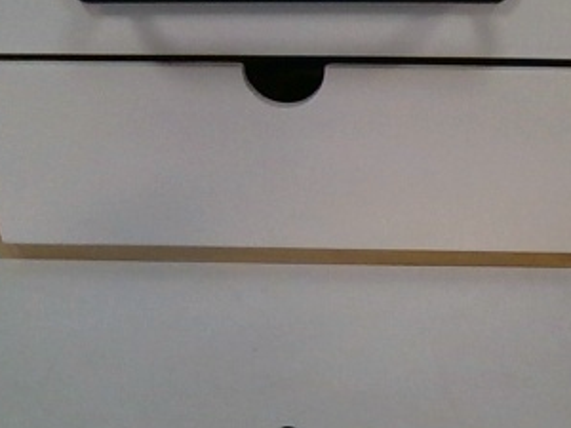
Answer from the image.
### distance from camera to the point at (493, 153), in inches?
14.8in

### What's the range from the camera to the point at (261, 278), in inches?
16.3in

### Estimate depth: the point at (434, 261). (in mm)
413mm

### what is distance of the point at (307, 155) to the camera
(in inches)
15.4in

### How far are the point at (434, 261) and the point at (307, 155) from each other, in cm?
9.3cm

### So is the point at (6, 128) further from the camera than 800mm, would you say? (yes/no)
no

